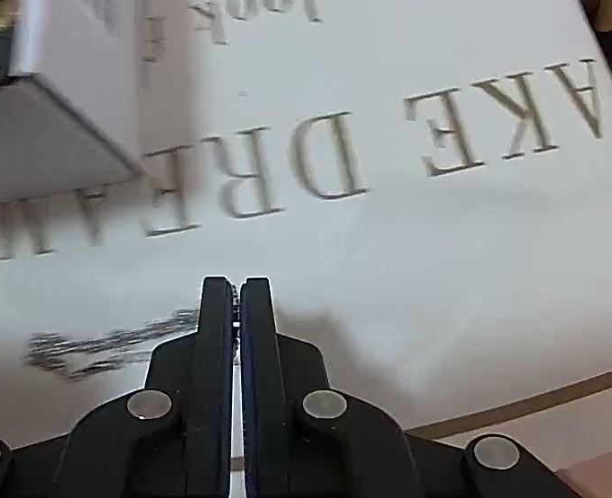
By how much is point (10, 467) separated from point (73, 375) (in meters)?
0.103

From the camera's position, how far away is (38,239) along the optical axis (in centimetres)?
17.4

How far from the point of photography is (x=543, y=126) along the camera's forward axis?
0.164 m

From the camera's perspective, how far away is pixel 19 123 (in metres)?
0.124

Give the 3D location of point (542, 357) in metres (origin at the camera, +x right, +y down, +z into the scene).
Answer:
(0.070, 0.034, 0.152)

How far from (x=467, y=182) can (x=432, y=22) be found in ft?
0.189

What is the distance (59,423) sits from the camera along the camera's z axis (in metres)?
0.161

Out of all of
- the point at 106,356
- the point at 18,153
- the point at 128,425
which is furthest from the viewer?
the point at 106,356

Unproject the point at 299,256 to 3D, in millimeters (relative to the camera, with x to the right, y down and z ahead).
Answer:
(-2, 2, 165)

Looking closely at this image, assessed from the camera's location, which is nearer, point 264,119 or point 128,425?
point 128,425

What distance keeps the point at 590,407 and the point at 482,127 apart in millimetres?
94

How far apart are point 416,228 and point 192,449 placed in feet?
0.340

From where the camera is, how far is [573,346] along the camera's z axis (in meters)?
0.151

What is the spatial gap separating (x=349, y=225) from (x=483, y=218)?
4.1cm

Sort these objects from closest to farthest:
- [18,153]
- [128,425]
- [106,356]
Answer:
[128,425], [18,153], [106,356]

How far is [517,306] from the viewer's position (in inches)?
6.12

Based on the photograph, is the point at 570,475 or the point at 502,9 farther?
the point at 502,9

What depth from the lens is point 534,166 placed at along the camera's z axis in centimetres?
16.2

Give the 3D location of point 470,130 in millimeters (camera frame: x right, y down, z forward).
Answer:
(53, -35, 166)

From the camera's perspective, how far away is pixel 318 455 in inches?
3.18

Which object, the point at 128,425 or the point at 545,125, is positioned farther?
the point at 545,125

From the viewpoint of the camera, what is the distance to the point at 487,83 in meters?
0.169

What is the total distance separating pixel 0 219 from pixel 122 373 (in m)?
0.073
